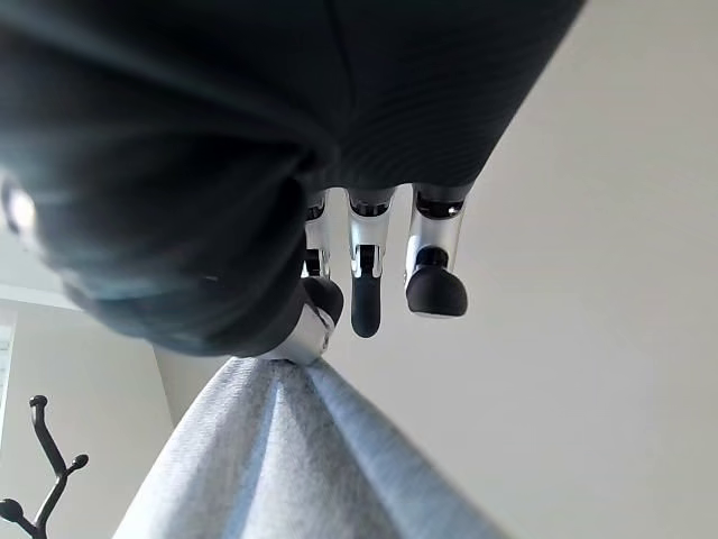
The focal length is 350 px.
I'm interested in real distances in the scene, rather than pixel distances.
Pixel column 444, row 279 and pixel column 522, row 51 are 0.072 m apart.
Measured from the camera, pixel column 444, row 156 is 0.075 m away.
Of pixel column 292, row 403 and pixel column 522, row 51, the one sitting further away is pixel column 292, row 403.
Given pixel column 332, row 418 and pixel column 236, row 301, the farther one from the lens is pixel column 332, row 418.
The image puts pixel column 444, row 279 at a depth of 0.117 m.
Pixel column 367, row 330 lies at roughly 0.157 m from the camera.
